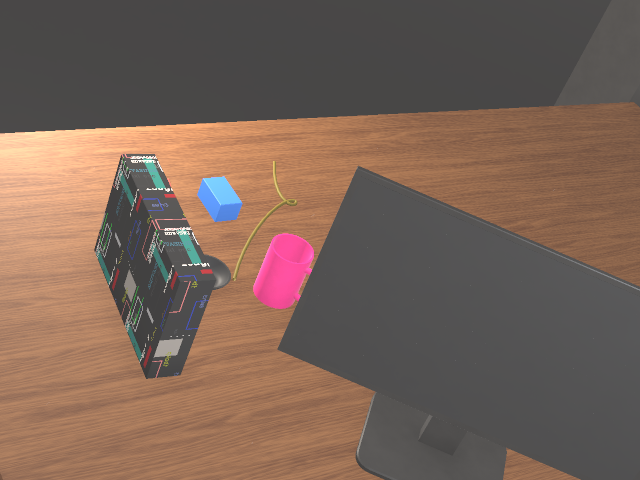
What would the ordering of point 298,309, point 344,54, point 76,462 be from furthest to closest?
point 344,54
point 298,309
point 76,462

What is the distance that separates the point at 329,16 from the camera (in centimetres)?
436.2

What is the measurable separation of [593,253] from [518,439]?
2.349 feet

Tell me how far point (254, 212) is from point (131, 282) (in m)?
0.389

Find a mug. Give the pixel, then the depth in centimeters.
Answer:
(283,271), 182.8 centimeters

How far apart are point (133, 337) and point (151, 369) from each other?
7.0cm

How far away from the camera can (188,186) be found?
2.039 m

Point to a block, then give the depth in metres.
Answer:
(219, 199), 1.975 metres

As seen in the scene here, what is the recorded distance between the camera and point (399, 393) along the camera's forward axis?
1686mm

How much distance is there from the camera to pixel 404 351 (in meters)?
1.641

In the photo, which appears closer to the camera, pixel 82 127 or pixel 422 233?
pixel 422 233

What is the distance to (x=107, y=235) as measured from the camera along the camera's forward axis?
1.784 m

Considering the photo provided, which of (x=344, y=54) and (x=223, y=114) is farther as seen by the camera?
(x=344, y=54)

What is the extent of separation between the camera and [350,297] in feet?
5.283

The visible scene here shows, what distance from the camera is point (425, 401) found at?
5.522ft

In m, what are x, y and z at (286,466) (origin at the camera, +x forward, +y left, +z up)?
(1.636, 0.046, -0.313)

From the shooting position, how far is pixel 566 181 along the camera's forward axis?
8.126 ft

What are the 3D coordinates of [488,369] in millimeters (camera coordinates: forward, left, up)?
(1624, -231, -178)

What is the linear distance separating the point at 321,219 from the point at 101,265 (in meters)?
0.446
